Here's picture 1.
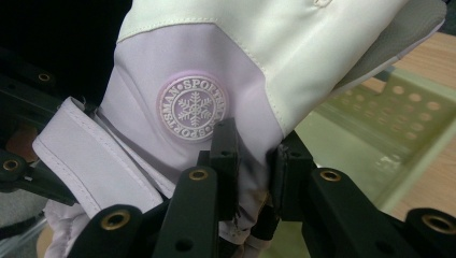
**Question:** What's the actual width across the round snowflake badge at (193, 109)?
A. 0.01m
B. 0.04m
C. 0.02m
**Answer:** C

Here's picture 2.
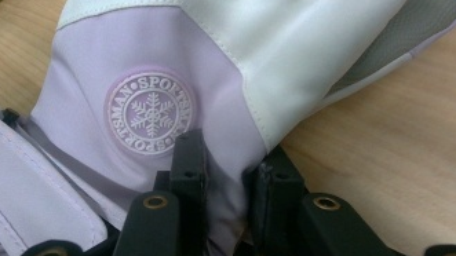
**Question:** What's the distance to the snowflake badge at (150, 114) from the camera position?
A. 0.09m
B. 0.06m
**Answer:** A

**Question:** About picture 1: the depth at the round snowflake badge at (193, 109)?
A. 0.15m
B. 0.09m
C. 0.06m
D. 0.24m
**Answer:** B

